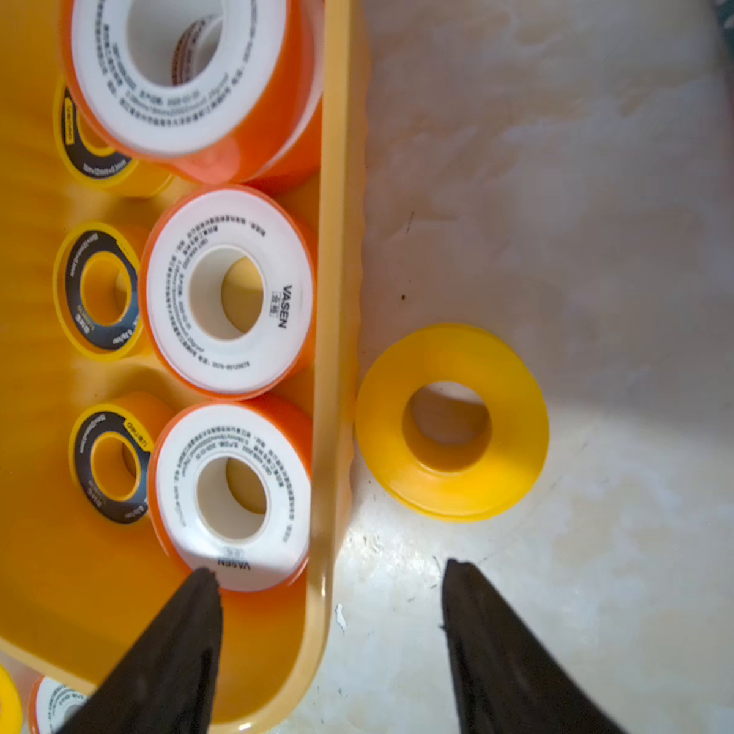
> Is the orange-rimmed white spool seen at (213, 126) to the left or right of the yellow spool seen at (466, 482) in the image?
left
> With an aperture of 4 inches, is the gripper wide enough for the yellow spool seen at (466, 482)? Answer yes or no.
yes
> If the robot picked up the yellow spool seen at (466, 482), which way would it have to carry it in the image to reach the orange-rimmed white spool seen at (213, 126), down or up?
up
